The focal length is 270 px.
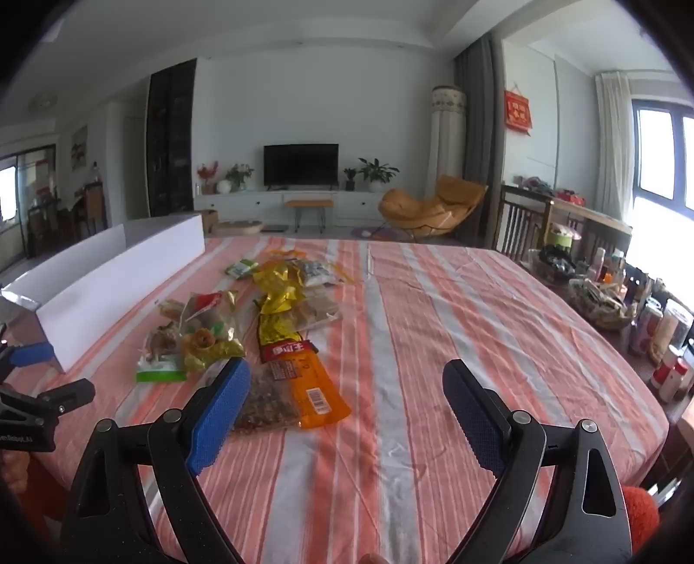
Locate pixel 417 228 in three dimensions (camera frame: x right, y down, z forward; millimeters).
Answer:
(516, -416, 1803)

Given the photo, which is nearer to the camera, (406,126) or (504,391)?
(504,391)

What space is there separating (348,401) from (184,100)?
3.660 m

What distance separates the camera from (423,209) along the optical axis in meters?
2.020

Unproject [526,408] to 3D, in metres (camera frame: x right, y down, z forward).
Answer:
(0.200, 0.133, 0.222)

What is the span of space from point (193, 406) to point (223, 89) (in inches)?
139.20

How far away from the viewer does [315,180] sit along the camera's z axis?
277.4cm

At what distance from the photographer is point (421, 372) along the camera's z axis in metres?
0.288

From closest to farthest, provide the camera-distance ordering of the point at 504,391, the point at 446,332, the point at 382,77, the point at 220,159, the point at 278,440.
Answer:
the point at 278,440
the point at 504,391
the point at 446,332
the point at 382,77
the point at 220,159

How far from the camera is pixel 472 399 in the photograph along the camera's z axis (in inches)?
3.12

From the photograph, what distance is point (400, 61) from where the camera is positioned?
2.146m

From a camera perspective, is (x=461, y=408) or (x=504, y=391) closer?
(x=461, y=408)

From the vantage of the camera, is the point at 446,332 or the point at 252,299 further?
the point at 252,299

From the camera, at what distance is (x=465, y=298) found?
0.451 m

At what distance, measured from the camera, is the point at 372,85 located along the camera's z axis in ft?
7.565

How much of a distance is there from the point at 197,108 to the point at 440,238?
3159 mm

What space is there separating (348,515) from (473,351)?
0.840ft

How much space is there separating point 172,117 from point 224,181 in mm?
1220

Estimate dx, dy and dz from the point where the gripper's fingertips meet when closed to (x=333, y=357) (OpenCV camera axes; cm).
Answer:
(-1.5, 4.7, 18.1)

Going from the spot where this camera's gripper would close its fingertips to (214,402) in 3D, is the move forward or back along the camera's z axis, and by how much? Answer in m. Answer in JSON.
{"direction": "back", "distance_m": 0.054}

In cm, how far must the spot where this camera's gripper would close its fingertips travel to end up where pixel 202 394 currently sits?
7.2

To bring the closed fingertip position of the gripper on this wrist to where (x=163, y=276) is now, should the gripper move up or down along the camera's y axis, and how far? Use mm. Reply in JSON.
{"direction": "up", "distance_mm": 58}

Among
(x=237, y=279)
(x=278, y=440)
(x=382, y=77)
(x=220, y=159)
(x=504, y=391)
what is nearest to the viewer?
(x=278, y=440)

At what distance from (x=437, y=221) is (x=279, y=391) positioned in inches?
68.77

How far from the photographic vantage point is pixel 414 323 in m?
0.377

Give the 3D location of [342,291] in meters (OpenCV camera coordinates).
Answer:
(-0.004, 0.008, 0.460)

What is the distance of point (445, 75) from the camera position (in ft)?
7.101
